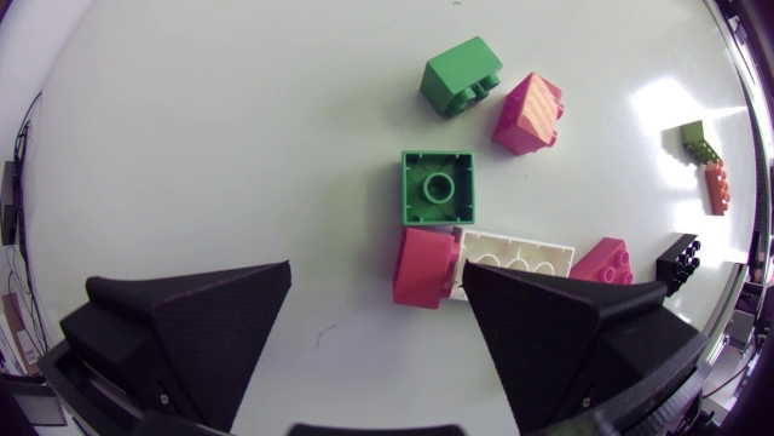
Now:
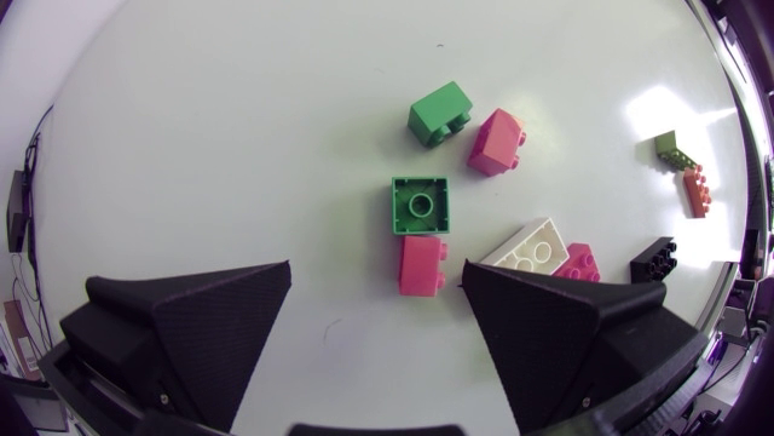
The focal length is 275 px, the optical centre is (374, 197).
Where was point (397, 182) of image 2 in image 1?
[408, 157]
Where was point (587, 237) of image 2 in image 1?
[618, 232]
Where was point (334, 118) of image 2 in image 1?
[330, 80]
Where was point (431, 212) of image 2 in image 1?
[451, 197]
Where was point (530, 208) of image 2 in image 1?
[561, 196]
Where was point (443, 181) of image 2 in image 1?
[467, 157]
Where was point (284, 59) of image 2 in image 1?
[274, 17]
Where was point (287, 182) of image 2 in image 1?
[272, 158]
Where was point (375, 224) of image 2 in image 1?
[379, 210]
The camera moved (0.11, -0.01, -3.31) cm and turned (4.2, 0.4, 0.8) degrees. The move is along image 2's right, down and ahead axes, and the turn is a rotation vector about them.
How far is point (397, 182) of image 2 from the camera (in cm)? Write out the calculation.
Same point in image 1: (408, 157)
Lens distortion: small
Without the rotation = (408, 157) rotated by (-4.2, -0.4, -0.8) degrees = (405, 177)
Shift in x = 405 - 397 = 8 px, too small to triangulate
Estimated depth ≈ 15.3 cm
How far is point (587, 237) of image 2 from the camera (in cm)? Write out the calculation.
Same point in image 1: (618, 232)
Lens distortion: too large to triangulate
Estimated depth ≈ 16.0 cm
